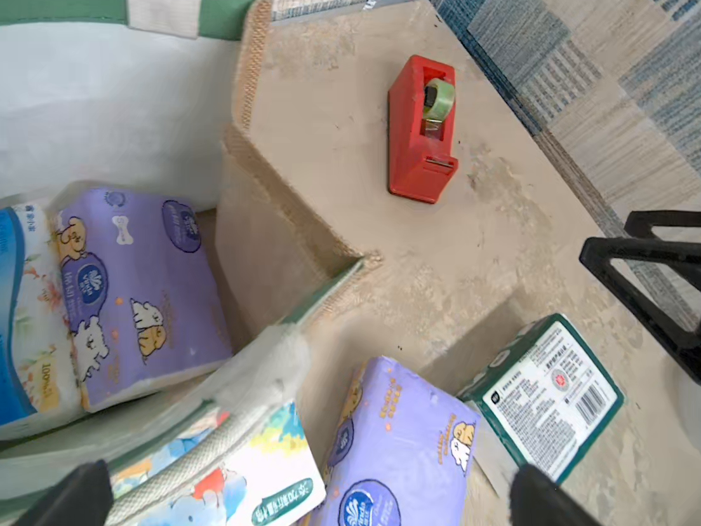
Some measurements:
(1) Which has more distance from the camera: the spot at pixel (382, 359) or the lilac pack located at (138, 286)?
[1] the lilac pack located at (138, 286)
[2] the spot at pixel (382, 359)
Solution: [2] the spot at pixel (382, 359)
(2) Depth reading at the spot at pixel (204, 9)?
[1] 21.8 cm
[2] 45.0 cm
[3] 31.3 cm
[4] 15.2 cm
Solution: [1] 21.8 cm
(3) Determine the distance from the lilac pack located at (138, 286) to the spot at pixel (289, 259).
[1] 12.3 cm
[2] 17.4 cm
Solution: [1] 12.3 cm
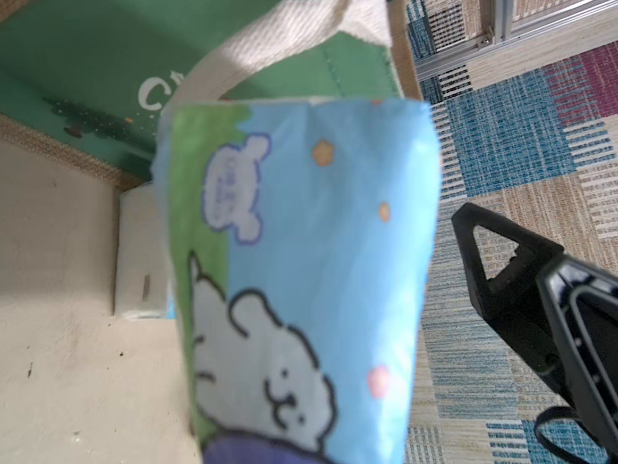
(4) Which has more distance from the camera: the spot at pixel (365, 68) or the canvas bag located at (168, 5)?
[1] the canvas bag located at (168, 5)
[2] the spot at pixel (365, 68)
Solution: [2] the spot at pixel (365, 68)
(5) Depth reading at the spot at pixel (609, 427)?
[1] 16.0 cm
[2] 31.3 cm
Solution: [1] 16.0 cm
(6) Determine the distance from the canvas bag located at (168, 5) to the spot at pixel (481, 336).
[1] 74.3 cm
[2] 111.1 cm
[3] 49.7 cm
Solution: [1] 74.3 cm
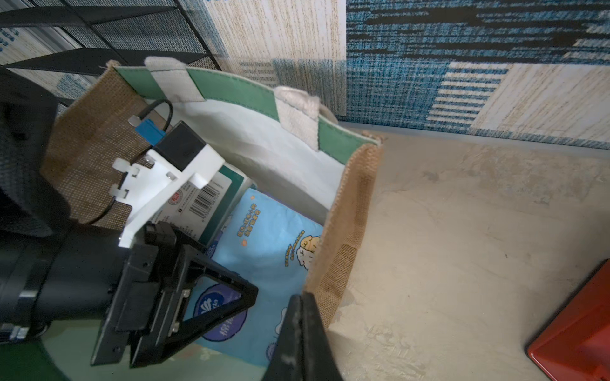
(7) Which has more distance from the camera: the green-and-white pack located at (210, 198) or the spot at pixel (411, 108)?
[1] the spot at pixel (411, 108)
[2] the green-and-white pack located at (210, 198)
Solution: [1] the spot at pixel (411, 108)
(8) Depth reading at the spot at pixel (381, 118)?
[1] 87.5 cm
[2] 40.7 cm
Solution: [2] 40.7 cm
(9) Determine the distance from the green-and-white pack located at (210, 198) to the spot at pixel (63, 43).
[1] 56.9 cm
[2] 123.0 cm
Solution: [1] 56.9 cm
